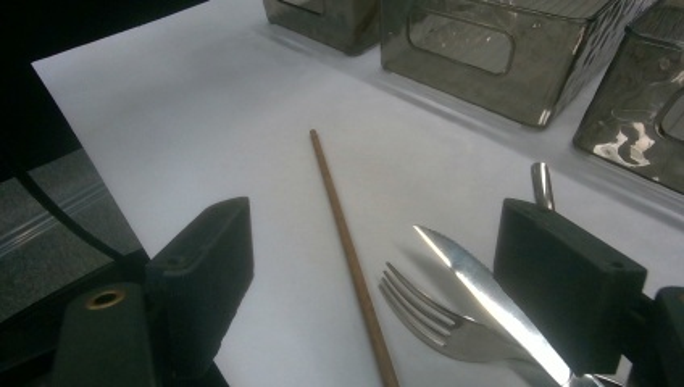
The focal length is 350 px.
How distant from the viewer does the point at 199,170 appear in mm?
255

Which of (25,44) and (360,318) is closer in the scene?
(360,318)

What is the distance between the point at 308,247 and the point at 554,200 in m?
0.147

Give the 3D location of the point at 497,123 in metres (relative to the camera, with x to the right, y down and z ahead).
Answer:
(0.114, -0.051, 0.255)

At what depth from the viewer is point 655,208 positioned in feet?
0.639

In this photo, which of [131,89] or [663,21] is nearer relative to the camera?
[663,21]

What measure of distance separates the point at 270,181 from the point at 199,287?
0.175 metres

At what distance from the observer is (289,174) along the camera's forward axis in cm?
24.2

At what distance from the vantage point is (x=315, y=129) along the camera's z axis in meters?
0.267

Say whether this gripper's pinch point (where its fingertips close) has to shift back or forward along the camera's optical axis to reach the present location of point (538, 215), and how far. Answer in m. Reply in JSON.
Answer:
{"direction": "back", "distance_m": 0.024}

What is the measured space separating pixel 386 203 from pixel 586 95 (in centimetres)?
18.3

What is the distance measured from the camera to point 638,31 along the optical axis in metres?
0.172

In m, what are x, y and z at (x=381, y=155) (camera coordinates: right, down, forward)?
(0.028, -0.026, 0.246)

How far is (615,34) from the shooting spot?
0.245 meters

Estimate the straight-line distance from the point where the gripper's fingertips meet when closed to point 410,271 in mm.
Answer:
86

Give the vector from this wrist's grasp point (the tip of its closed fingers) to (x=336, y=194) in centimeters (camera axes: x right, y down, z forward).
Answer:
(-1.2, -0.6, 11.2)

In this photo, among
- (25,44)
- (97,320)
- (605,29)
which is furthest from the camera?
(25,44)

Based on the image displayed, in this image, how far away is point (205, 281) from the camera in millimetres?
71

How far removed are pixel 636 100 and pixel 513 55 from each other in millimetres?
71

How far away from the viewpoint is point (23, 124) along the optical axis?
109.5 cm

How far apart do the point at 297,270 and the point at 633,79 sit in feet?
0.672

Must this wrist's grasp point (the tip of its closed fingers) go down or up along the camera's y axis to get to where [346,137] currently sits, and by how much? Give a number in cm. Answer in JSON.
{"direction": "up", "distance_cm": 4.8}

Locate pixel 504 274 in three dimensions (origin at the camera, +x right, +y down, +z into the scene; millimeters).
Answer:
(47, 24, 102)

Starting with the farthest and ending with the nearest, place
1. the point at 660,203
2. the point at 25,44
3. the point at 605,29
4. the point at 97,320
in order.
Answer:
the point at 25,44, the point at 605,29, the point at 660,203, the point at 97,320

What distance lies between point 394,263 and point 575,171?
13.2 centimetres

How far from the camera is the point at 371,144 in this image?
254mm
